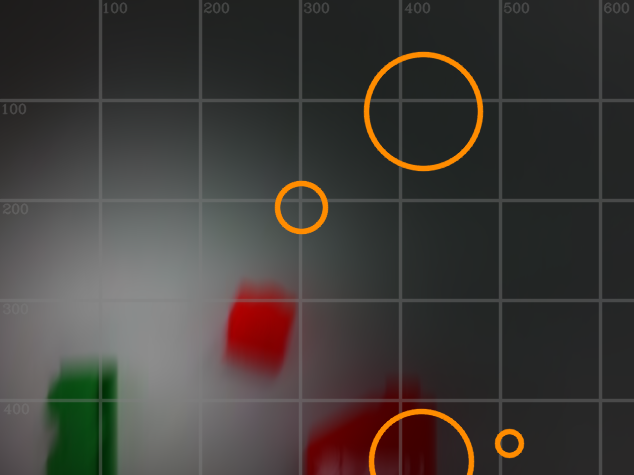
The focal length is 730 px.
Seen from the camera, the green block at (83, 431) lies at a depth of 182 millimetres.
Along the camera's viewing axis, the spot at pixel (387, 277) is 200 millimetres out.
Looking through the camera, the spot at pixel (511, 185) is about 203 millimetres away.
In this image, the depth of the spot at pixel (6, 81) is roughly 216 millimetres.
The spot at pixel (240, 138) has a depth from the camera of 209 millimetres.
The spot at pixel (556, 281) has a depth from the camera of 198 millimetres.
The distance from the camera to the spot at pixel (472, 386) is 194 millimetres.
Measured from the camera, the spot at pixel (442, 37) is 213 millimetres away.
